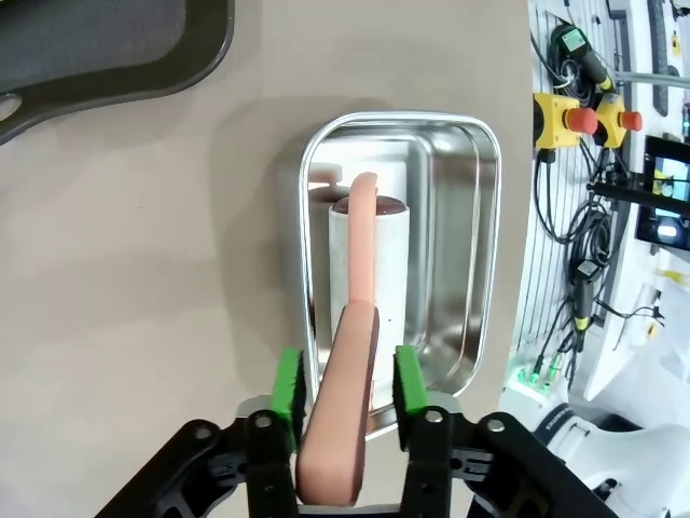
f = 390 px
1. What depth does the camera see the roller at <395, 281> at, in centimeters? No need to be exact.
21 centimeters.
2. Estimate depth: the pan at <465, 270>. In centimeters, please. No need to be exact.
25 centimeters.
3. Compute the norm of the vector from the pan at <465, 270> to the roller at <395, 281>. In centimeters, please. No need to be exact.
7 centimeters.
4. What's the depth of the handle at <352, 410> in this frame, in centimeters? No need to be exact.
11 centimeters.
5. Distance of the spot at pixel <569, 378> from the lens, in centimeters? No need to be exact.
81 centimeters.
6. Please tell me the depth of the spot at pixel <624, 104> as seen from the camera. In centimeters, please. No need to be exact.
64 centimeters.
7. Compared to the spot at pixel <177, 239>, how much farther from the lens is the spot at pixel <549, 49>, in centimeters? No need to be exact.
30 centimeters.
8. What is the true 3D distance from the spot at pixel <81, 57> to the handle at <352, 410>, in centimeters? No need to be exact.
19 centimeters.
